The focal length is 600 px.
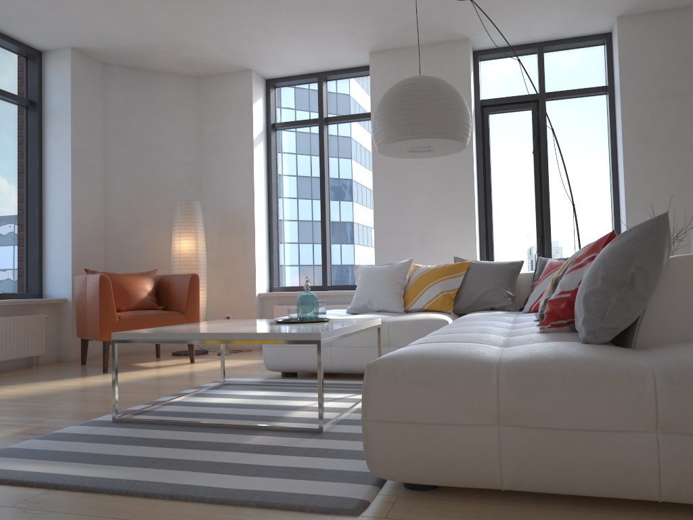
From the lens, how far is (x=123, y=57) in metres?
6.03

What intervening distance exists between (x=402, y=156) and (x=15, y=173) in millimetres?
3928

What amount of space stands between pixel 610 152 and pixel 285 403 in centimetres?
419

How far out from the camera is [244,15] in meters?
5.18

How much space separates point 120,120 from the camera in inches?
245

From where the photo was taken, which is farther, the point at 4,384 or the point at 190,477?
the point at 4,384

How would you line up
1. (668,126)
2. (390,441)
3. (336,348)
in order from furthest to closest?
(668,126) > (336,348) > (390,441)

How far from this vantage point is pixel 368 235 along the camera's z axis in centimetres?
648

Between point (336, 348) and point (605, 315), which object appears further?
point (336, 348)

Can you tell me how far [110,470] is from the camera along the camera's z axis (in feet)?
6.95

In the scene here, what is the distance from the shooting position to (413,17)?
5.30 m

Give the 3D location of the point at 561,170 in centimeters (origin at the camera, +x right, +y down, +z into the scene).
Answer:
(212, -88, 592)

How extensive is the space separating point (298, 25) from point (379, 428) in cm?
447

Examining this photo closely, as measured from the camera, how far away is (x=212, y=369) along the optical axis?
4869mm

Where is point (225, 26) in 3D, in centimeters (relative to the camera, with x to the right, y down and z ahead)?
(-109, -209, 539)

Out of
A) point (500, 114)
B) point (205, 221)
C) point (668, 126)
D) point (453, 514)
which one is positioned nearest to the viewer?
point (453, 514)

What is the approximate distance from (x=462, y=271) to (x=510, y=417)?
296cm

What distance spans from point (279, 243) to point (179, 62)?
217cm

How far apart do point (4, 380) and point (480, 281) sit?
3.68m

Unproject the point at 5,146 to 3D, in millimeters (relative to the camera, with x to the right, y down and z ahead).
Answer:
(-3155, -1047, 5545)

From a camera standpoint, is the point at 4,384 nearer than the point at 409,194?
Yes

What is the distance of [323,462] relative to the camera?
2.16 metres

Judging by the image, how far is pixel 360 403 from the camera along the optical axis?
317 cm
